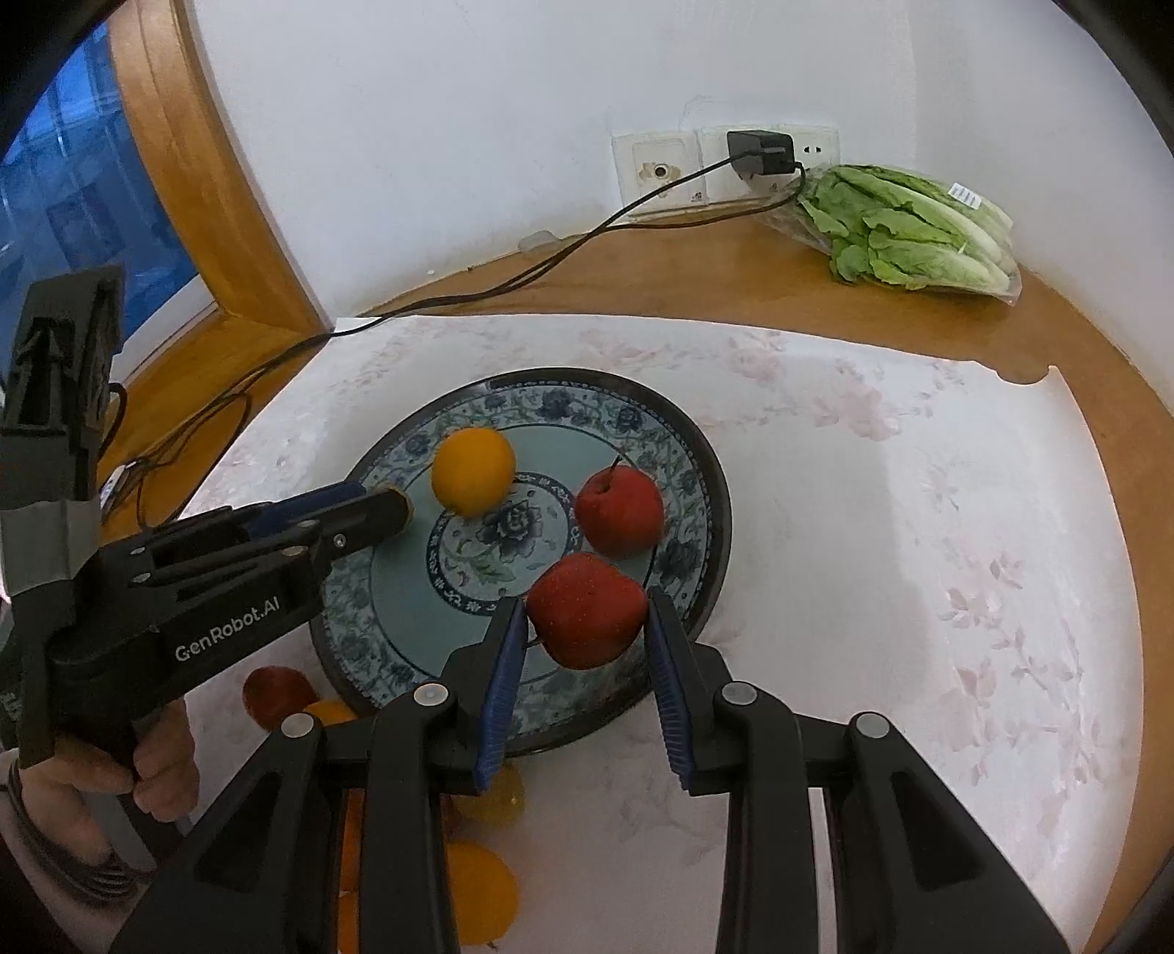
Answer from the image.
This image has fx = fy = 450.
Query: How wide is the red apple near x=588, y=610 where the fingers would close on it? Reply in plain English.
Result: Probably around 0.028 metres.
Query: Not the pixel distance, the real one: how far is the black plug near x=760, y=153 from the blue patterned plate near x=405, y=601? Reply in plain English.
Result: Approximately 0.428 metres.
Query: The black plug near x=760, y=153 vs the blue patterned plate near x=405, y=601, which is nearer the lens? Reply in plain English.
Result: The blue patterned plate.
